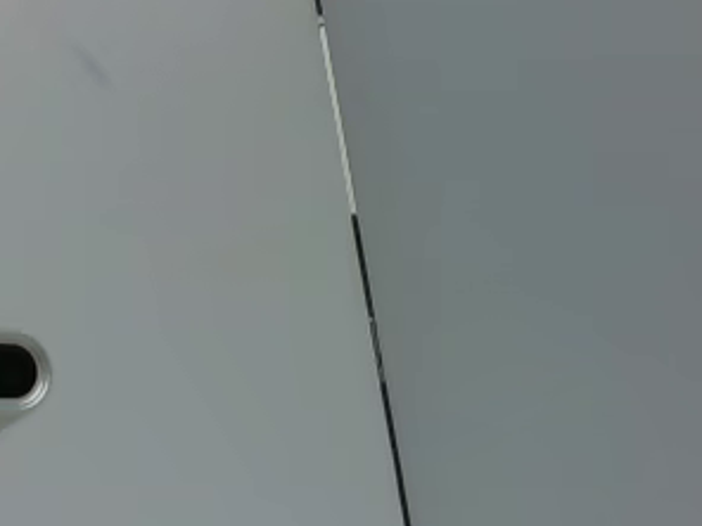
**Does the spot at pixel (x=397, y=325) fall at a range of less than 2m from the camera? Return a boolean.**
true

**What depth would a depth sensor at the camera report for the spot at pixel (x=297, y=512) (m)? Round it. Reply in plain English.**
Relative to the camera, the spot at pixel (x=297, y=512) sits at a depth of 0.97m.

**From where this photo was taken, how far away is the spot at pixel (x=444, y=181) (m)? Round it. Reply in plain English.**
Measured from the camera, the spot at pixel (x=444, y=181) is 0.91m away.

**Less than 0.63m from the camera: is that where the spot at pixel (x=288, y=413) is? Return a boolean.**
false

